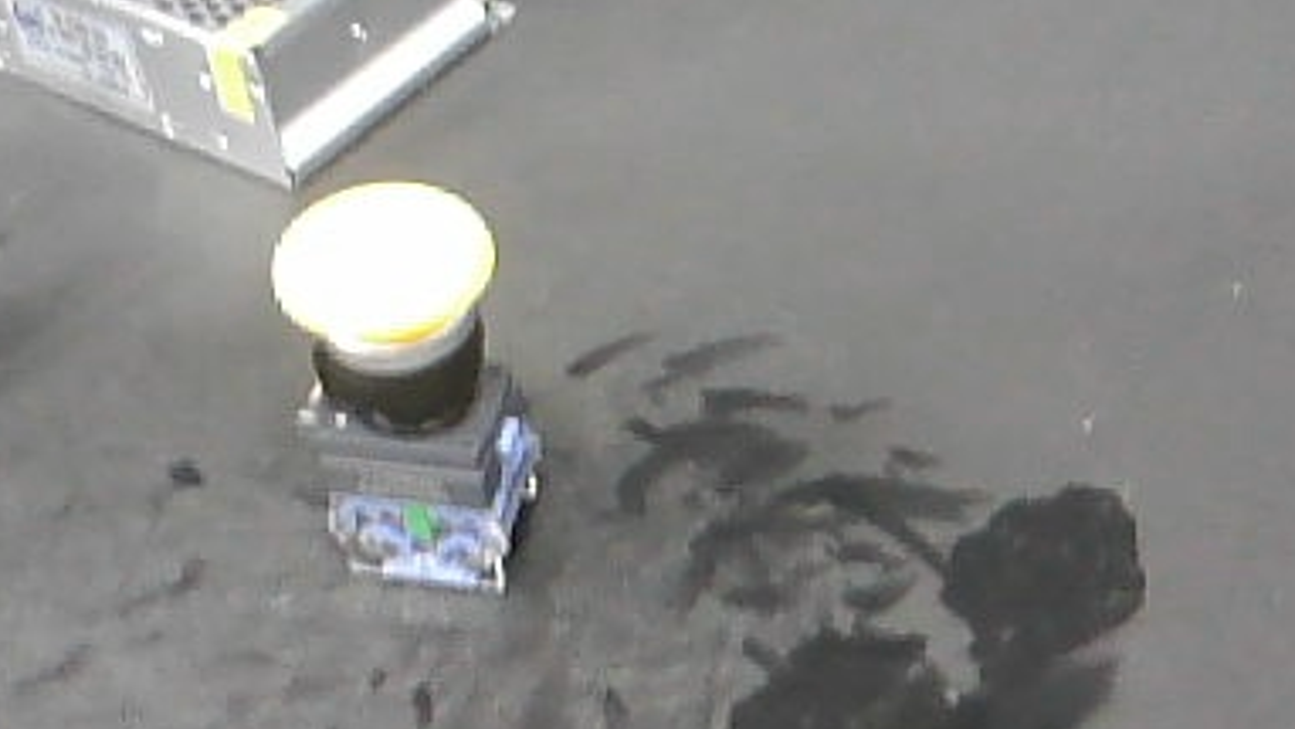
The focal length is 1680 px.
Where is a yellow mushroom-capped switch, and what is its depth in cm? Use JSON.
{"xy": [388, 266], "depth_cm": 29.5}
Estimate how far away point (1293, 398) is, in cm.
37.3
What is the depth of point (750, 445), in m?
0.367
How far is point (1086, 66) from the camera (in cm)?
45.8
